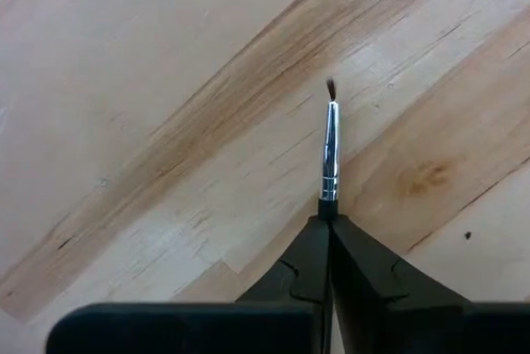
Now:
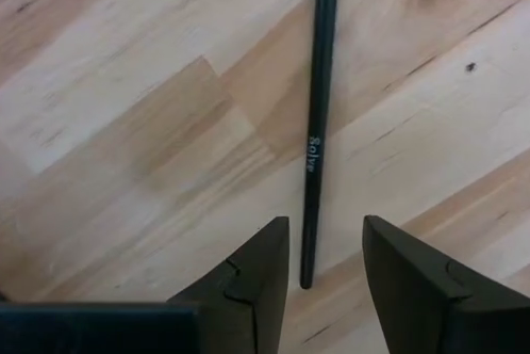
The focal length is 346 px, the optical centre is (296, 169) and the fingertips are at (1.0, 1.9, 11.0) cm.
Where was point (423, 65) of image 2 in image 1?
[422, 239]
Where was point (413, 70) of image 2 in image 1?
[415, 244]
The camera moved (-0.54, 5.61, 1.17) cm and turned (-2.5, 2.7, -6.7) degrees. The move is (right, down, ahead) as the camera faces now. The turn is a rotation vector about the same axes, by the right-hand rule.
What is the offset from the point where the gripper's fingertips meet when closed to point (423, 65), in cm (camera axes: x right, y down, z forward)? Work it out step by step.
Same point in image 1: (422, 239)
Lens distortion: small
With the camera's turn undone = (422, 239) rotated by (2.5, -2.7, 6.7) degrees = (395, 235)
Shift in y = 235 - 65 = 170 px
Pixels from centre = 235 - 169 = 66 px
Depth = (focal length * move down - pixels from centre * move ahead) / shift = (346 * 5.61 - 66 * 1.17) / 170 = (1941.06 - 77.22) / 170 = 1863.84 / 170 = 11.0 cm
Right of the camera = (x - centre x) * depth / focal length = (423 - 296) * 11.0 / 346 = 4.0 cm
Down from the camera = (y - centre y) * depth / focal length = (65 - 169) * 11.0 / 346 = -3.3 cm
From the fingertips = (right, down, depth) - fingertips = (4.0, -3.3, 11.0) - (1.0, 1.9, 11.0) = (3.0, -5.2, 0.0) cm
If I closed now, would that point be between the fingertips? no
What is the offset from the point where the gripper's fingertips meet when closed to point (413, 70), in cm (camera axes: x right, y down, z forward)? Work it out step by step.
Same point in image 1: (415, 244)
Lens distortion: small
With the camera's turn undone = (415, 244) rotated by (2.5, -2.7, 6.7) degrees = (388, 239)
Shift in y = 239 - 70 = 169 px
Pixels from centre = 239 - 169 = 70 px
Depth = (focal length * move down - pixels from centre * move ahead) / shift = (346 * 5.61 - 70 * 1.17) / 169 = (1941.06 - 81.9) / 169 = 1859.16 / 169 = 11.0 cm
Right of the camera = (x - centre x) * depth / focal length = (413 - 296) * 11.0 / 346 = 3.7 cm
Down from the camera = (y - centre y) * depth / focal length = (70 - 169) * 11.0 / 346 = -3.1 cm
From the fingertips = (right, down, depth) - fingertips = (3.7, -3.1, 11.0) - (1.0, 1.9, 11.0) = (2.7, -5.0, 0.0) cm
If I closed now, would that point be between the fingertips? no
